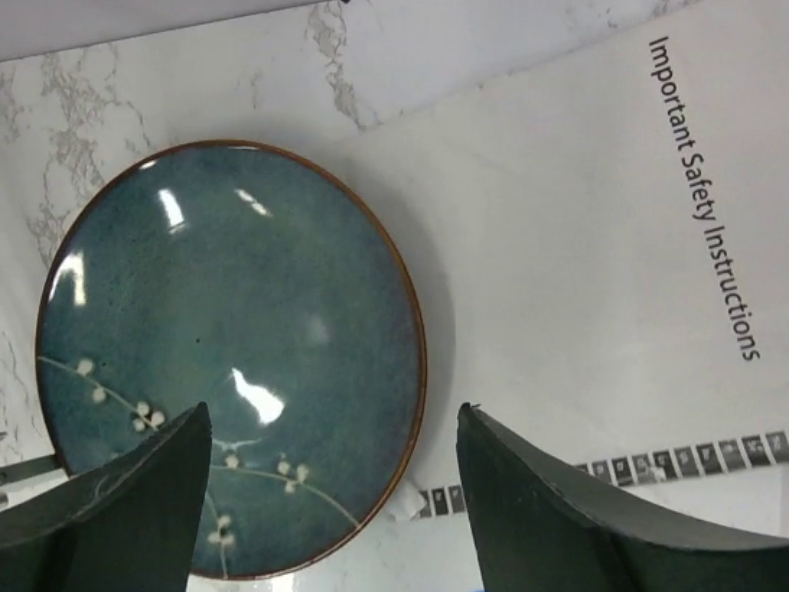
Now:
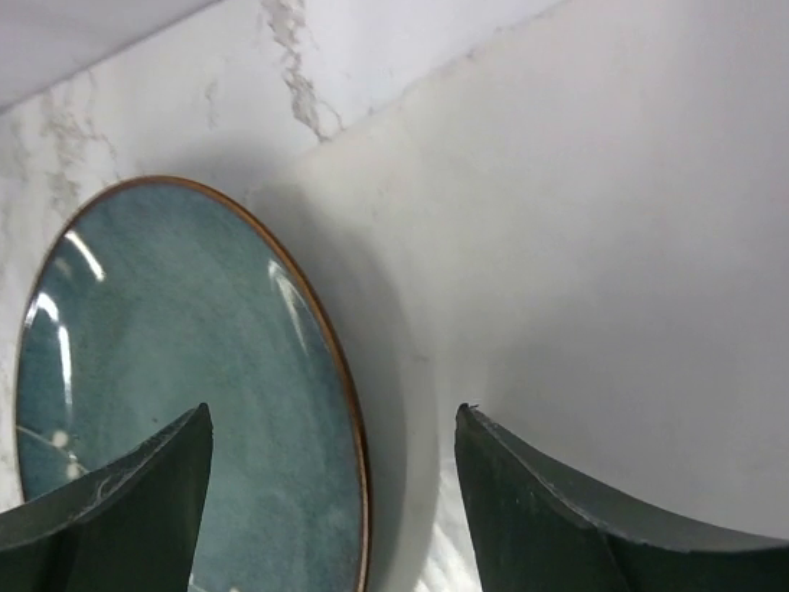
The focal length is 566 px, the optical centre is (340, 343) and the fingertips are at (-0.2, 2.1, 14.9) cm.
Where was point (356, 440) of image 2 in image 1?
[416, 322]
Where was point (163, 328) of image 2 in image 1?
[210, 263]
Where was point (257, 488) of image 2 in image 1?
[306, 378]
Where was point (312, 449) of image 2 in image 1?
[365, 342]
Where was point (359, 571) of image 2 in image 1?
[416, 413]
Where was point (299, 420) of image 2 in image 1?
[352, 322]
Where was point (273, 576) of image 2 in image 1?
[323, 442]
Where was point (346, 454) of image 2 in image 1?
[404, 336]
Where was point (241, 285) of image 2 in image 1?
[302, 226]
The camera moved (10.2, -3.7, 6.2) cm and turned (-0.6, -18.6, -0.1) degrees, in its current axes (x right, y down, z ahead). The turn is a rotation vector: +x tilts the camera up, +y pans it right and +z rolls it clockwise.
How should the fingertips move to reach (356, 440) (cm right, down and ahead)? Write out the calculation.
In image 1: (416, 322)
Lens distortion: small
Without the rotation = (416, 322) rotated by (0.6, 18.6, 0.1) degrees = (619, 314)
Shift in x = 619 − 356 = 263 px
Pixels from centre = 619 − 340 = 279 px
Depth = (focal length × move right − pixels from centre × move ahead) / shift = (566 × 10.2 − 279 × 6.2) / 263 = (5773.2 − 1729.8) / 263 = 4043.4 / 263 = 15.4 cm
Right of the camera = (x − centre x) × depth / focal length = (356 − 340) × 15.4 / 566 = 0.4 cm
Down from the camera = (y − centre y) × depth / focal length = (440 − 343) × 15.4 / 566 = 2.6 cm
Offset = (right, down, depth) − fingertips = (0.4, 2.6, 15.4) − (-0.2, 2.1, 14.9) = (0.6, 0.5, 0.5) cm
If I closed now, would that point be between the fingertips? yes
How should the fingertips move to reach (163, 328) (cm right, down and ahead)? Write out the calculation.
In image 1: (210, 263)
Lens distortion: small
Without the rotation = (210, 263) rotated by (0.6, 18.6, 0.1) degrees = (396, 259)
Shift in x = 396 − 163 = 233 px
Pixels from centre = 396 − 340 = 56 px
Depth = (focal length × move right − pixels from centre × move ahead) / shift = (566 × 10.2 − 56 × 6.2) / 233 = (5773.2 − 347.2) / 233 = 5426 / 233 = 23.3 cm
Right of the camera = (x − centre x) × depth / focal length = (163 − 340) × 23.3 / 566 = -7.3 cm
Down from the camera = (y − centre y) × depth / focal length = (328 − 343) × 23.3 / 566 = -0.6 cm
Offset = (right, down, depth) − fingertips = (-7.3, -0.6, 23.3) − (-0.2, 2.1, 14.9) = (-7.1, -2.7, 8.4) cm
If I closed now, would that point be between the fingertips? no
